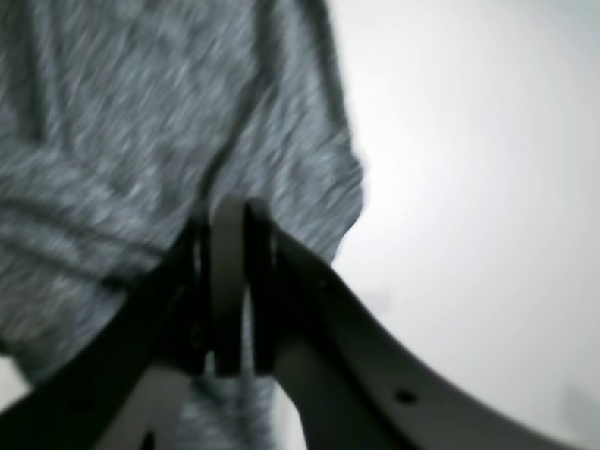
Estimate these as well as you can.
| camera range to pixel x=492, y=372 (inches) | 11 |
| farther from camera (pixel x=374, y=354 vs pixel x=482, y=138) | pixel x=482, y=138 |
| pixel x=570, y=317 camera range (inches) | 12 |
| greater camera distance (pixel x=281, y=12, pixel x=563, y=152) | pixel x=563, y=152 |
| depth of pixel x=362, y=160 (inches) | 10 |
